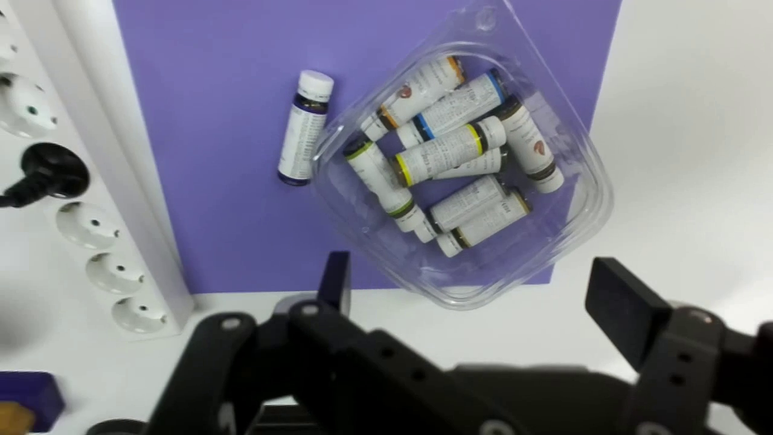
> Ignore everything else; how wide is the loose cylindrical white-capped vial?
Around 2.3 cm, I'd say.
> Out of the long white power strip and the flat purple sheet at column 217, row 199, which is closer in?
Looks like the long white power strip.
> Work out how long the loose cylindrical white-capped vial is.
My estimate is 7.9 cm.
